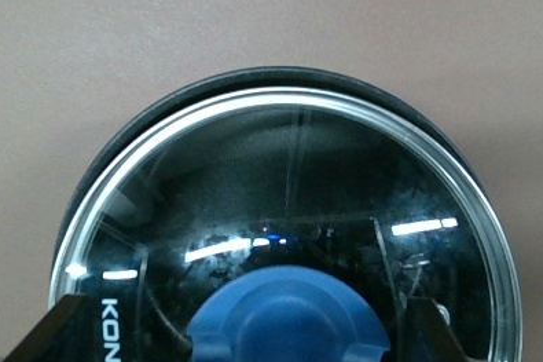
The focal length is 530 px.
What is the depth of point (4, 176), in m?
0.28
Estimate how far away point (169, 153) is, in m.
0.19
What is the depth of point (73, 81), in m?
0.28
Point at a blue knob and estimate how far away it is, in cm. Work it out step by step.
Location: (289, 354)
Opposite edges: (193, 347), (389, 347)
Apparent size = 389 - 193 = 196 px
Actual size ~ 5.4 cm
Depth = focal length * actual size / apparent size = 530 * 5.4 / 196 = 14.6 cm
